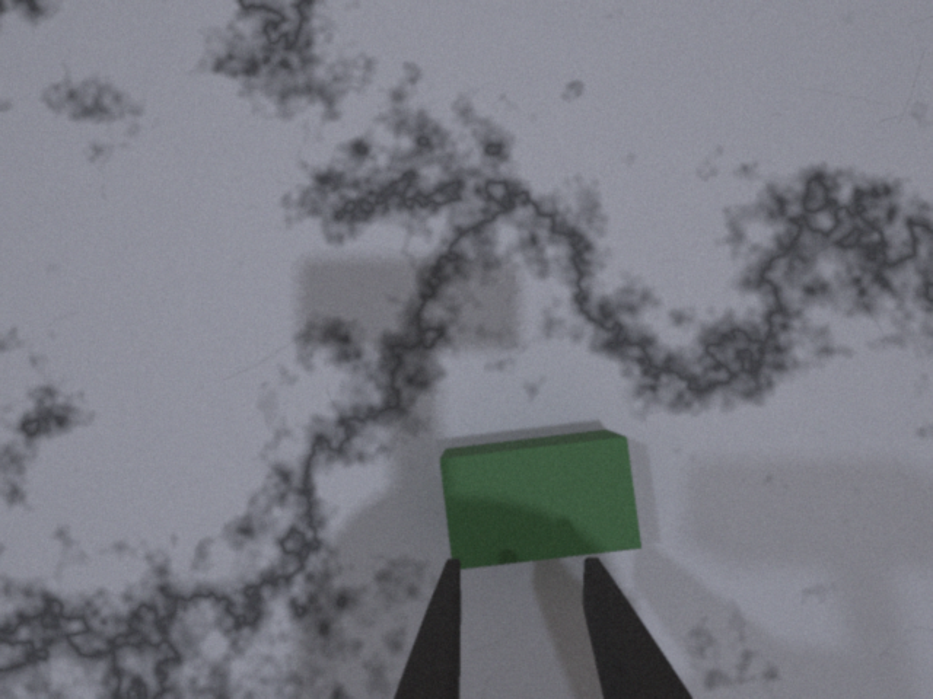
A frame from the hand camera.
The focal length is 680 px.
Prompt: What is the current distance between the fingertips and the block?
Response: 2.9 centimetres

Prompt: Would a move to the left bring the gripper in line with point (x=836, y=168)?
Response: no

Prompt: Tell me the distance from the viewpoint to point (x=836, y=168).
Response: 19.6 centimetres

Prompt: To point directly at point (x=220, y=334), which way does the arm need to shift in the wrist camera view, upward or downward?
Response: up

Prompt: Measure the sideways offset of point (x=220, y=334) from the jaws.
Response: 8.3 centimetres to the left

